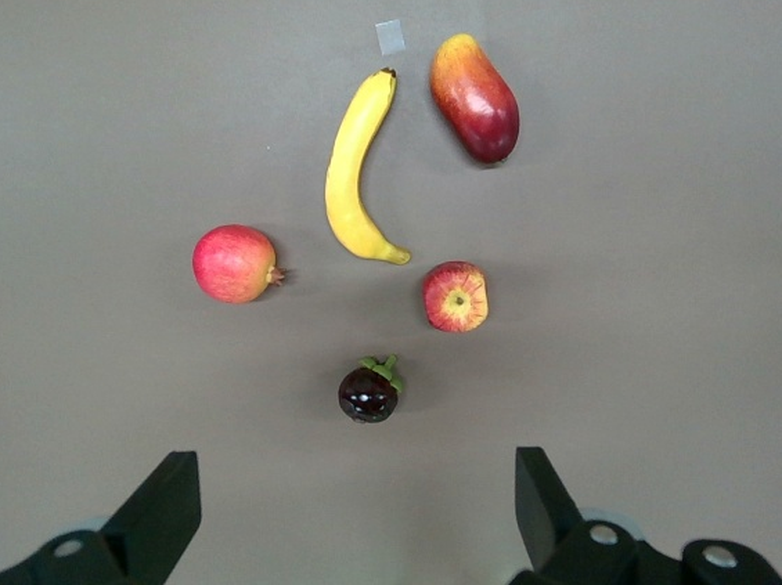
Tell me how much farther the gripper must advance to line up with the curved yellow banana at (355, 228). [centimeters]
37.2 cm
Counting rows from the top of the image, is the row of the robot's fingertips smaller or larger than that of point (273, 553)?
smaller
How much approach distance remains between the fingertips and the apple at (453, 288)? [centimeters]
34.4 cm
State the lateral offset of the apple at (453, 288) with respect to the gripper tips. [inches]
right: 2.6 in
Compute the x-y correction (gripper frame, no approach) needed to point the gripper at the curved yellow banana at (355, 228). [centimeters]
left: 2.9 cm and up: 6.0 cm
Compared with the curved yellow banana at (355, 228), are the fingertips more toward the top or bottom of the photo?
bottom
